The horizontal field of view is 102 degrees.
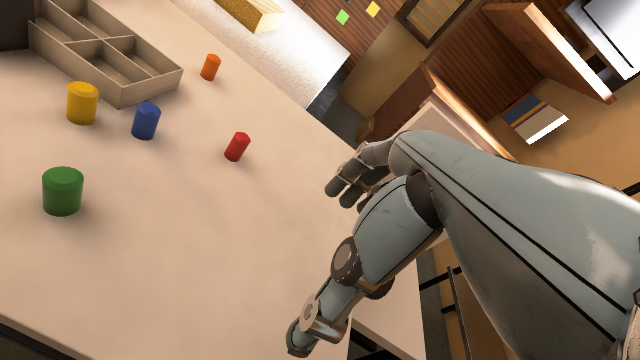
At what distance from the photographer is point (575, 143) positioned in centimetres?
179.1

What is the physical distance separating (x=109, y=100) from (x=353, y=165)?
0.408 m

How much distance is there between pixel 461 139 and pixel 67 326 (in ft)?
2.930

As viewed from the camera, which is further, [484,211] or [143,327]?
[143,327]

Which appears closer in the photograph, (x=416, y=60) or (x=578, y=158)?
(x=578, y=158)

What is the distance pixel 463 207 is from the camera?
73 mm

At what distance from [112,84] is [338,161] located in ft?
1.650

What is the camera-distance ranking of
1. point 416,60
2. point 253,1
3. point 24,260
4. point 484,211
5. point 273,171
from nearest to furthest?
point 484,211 → point 24,260 → point 273,171 → point 253,1 → point 416,60

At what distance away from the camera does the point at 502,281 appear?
0.057m

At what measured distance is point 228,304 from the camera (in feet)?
1.069

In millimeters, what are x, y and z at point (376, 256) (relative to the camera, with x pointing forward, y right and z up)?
(109, 24, -32)

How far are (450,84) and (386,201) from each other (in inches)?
116.36

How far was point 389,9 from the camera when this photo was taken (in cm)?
251.6

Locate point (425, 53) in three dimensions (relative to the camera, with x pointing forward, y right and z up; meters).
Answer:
(2.872, 1.169, 1.402)

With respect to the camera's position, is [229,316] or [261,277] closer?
[229,316]

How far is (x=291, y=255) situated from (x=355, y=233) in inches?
13.20

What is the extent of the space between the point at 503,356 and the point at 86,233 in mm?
1810

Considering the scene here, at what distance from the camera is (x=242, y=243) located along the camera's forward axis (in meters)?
0.390

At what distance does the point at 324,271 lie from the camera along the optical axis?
451 millimetres

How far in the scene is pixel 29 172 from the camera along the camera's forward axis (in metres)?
0.287

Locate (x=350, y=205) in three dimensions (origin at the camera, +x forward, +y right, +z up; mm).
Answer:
(247, 29, -24)

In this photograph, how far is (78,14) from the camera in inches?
18.40

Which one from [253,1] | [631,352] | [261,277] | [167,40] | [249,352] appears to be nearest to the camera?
[631,352]
